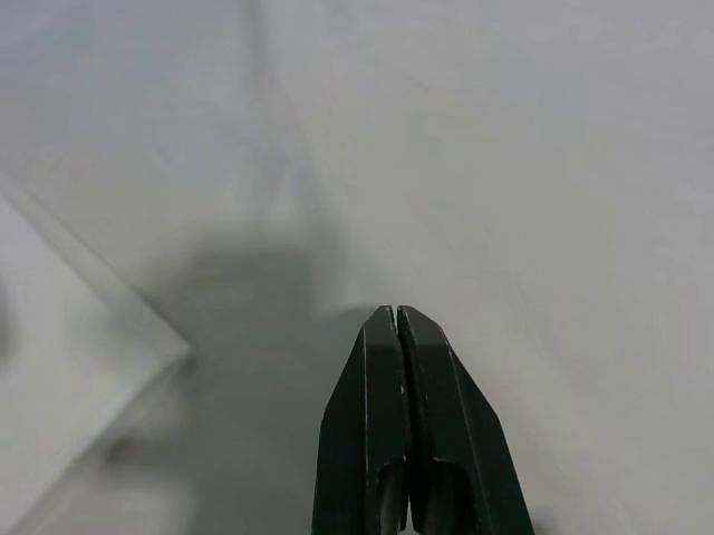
nearer of the spot at pixel (205, 323) and the spot at pixel (374, 324) - The spot at pixel (374, 324)
nearer of the spot at pixel (286, 184) and the spot at pixel (242, 61) - The spot at pixel (286, 184)
3D dist the spot at pixel (286, 184) to the spot at pixel (156, 348) - 2.7 in
estimated 3D distance, the spot at pixel (50, 340) to the spot at pixel (367, 264) - 3.9 in
the spot at pixel (367, 264) depth (from camera) - 5.6 in
